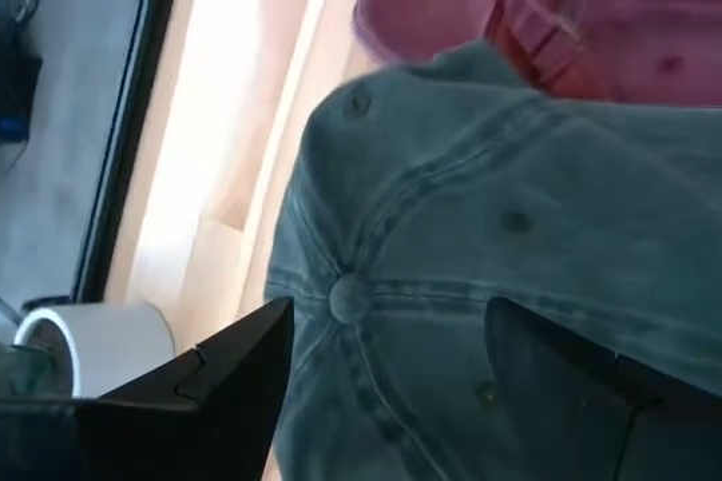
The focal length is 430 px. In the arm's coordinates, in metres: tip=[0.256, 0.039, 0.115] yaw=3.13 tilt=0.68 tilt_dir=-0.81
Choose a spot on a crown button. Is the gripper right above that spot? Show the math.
Crown button: pixel (348, 297)
Going straight down, the gripper lands at: (447, 314)
Gap right in the image ≈ -0.025 m
Gap up in the image ≈ 0.007 m
Image right, in the arm's axes = (cos(yaw), sin(yaw)) = (cos(3.13), sin(3.13)) = (-1.000, 0.012)
Image up, in the arm's axes = (-sin(yaw), cos(yaw)) = (-0.012, -1.000)
Move = gap right · image right + gap up · image up = -0.025 · (-1.000, 0.012) + 0.007 · (-0.012, -1.000) = (0.025, -0.007) m
Goal = tip + move = (0.256, 0.039) + (0.025, -0.007) = (0.281, 0.032) m
Distance to move = √(0.025² + (-0.007)²) = 0.026 m
Lined up (within 0.02 m)? 0.026 ≥ 0.02, so no
